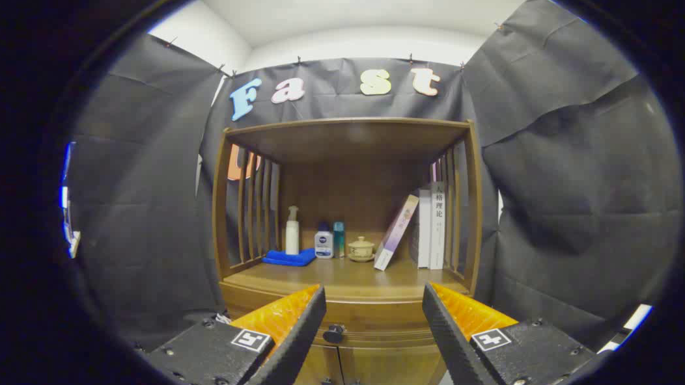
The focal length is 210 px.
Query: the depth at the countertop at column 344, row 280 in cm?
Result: 44.1 cm
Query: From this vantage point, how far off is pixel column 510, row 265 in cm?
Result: 65.8 cm
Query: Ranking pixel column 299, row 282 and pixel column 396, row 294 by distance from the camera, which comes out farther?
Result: pixel column 299, row 282
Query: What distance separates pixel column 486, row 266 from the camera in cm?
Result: 81.7 cm
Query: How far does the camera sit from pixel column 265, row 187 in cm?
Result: 65.2 cm
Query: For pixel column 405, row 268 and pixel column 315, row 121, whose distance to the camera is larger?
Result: pixel column 405, row 268
